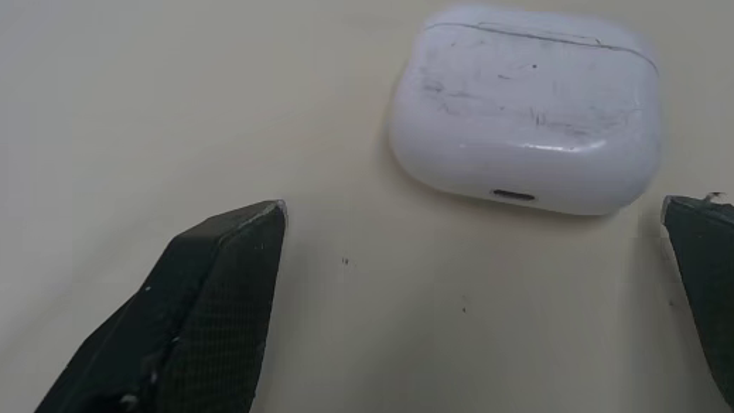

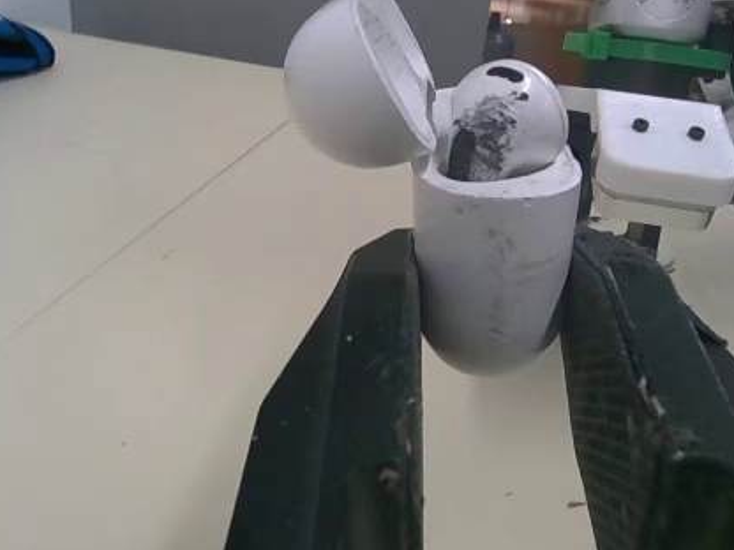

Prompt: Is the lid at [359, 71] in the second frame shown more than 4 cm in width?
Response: nope

